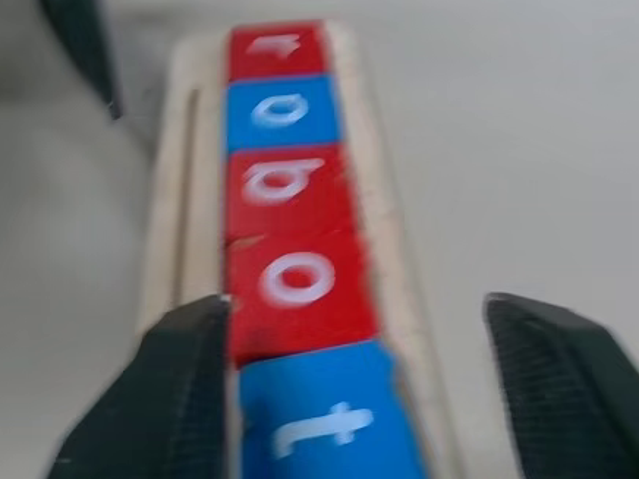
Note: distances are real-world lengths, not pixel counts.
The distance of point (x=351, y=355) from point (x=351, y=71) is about 103 millimeters.
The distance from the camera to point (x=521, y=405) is 87 millimeters.
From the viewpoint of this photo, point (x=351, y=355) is 110 millimeters away.
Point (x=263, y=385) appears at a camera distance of 107 millimeters.
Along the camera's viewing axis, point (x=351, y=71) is 181 millimeters out.
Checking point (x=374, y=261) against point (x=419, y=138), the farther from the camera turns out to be point (x=419, y=138).
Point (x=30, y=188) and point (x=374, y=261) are 98 millimeters apart.
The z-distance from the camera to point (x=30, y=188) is 157 millimeters.
